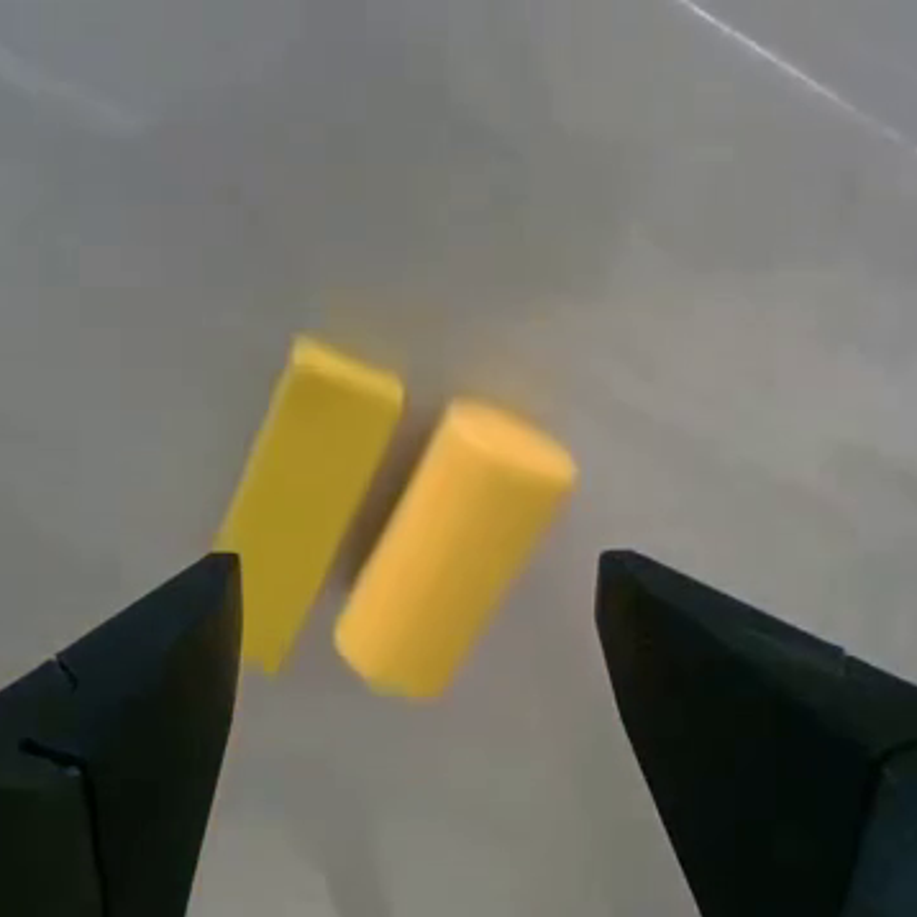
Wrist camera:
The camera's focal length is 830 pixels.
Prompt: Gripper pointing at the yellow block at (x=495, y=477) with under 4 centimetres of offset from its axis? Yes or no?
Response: yes

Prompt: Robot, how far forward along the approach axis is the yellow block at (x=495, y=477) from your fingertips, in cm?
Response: 5.7 centimetres

